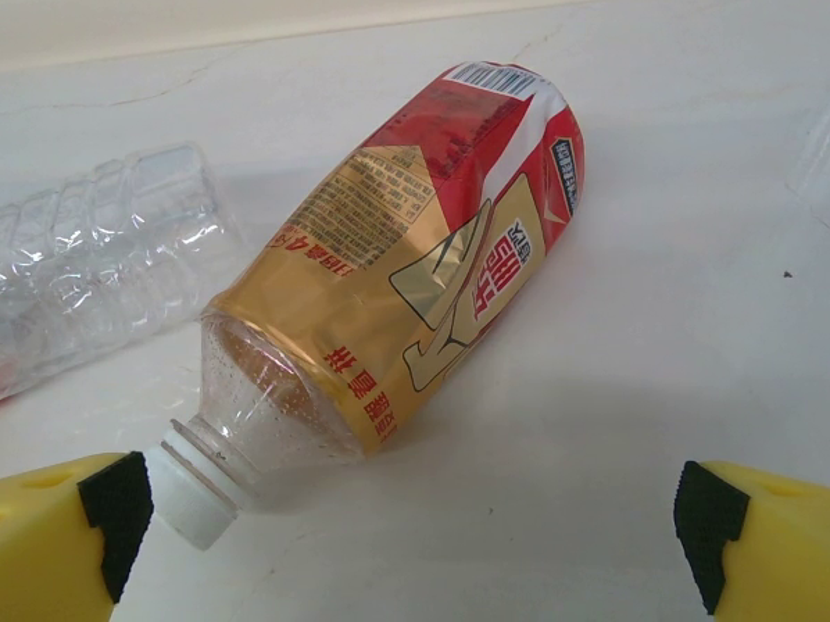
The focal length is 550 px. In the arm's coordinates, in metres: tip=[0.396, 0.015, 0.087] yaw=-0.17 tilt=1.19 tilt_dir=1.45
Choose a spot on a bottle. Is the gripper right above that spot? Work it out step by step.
Bottle: pixel (107, 260)
Spot straight below the gripper: (446, 588)
Error right in the image ≈ -0.114 m
Error up in the image ≈ 0.099 m
Image right, in the arm's axes = (cos(yaw), sin(yaw)) = (cos(-0.17), sin(-0.17)) = (0.986, -0.169)
Image up, in the arm's axes = (-sin(yaw), cos(yaw)) = (0.169, 0.986)
Move = error right × image right + error up × image up = -0.114 × (0.986, -0.169) + 0.099 × (0.169, 0.986) = (-0.096, 0.117) m
Goal = tip + move = (0.396, 0.015) + (-0.096, 0.117) = (0.300, 0.132) m
Length of the move = √((-0.096)² + 0.117²) = 0.151 m
Lined up (within 0.02 m)? 0.151 ≥ 0.02, so no
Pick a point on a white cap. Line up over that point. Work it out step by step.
White cap: pixel (196, 497)
Spot straight below the gripper: (446, 588)
Error right in the image ≈ -0.057 m
Error up in the image ≈ 0.013 m
Image right, in the arm's axes = (cos(yaw), sin(yaw)) = (cos(-0.17), sin(-0.17)) = (0.986, -0.169)
Image up, in the arm's axes = (-sin(yaw), cos(yaw)) = (0.169, 0.986)
Move = error right × image right + error up × image up = -0.057 × (0.986, -0.169) + 0.013 × (0.169, 0.986) = (-0.054, 0.022) m
Goal = tip + move = (0.396, 0.015) + (-0.054, 0.022) = (0.342, 0.037) m
Length of the move = √((-0.054)² + 0.022²) = 0.058 m
Lined up already (within 0.02 m)? 0.058 ≥ 0.02, so no
